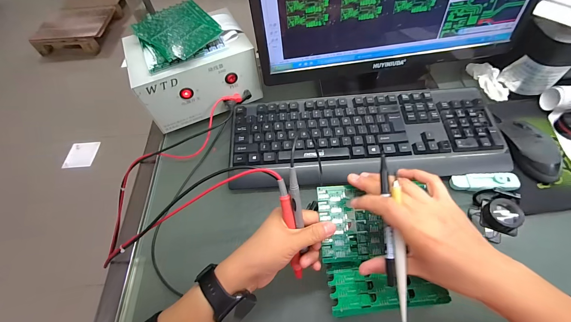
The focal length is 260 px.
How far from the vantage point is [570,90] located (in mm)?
446

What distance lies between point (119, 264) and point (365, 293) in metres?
0.344

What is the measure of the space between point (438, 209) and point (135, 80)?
1.492ft

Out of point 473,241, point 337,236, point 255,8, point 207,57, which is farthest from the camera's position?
point 207,57

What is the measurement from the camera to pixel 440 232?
0.236 m

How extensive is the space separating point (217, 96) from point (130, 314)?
0.356 m

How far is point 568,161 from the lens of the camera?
1.329 ft

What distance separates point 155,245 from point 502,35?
2.163 ft

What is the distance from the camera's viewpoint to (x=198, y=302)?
0.269 metres

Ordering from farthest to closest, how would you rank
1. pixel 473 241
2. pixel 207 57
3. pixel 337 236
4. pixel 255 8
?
pixel 207 57, pixel 255 8, pixel 337 236, pixel 473 241

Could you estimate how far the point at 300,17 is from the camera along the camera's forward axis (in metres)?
0.390

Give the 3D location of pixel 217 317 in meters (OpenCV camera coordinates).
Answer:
(-0.068, 0.158, 0.261)

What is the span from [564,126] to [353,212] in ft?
1.361

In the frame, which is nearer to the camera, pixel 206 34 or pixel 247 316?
pixel 247 316

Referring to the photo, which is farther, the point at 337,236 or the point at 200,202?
the point at 200,202

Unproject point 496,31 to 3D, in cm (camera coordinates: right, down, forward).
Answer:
(35.4, -21.7, 43.5)

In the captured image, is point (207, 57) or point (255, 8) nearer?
point (255, 8)

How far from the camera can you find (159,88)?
1.365 feet

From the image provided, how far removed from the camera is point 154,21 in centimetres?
45.1

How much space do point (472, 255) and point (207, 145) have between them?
40.7 centimetres

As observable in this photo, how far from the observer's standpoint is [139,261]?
14.85 inches

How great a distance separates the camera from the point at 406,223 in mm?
241

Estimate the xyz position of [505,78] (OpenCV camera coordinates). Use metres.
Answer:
(0.409, -0.153, 0.481)
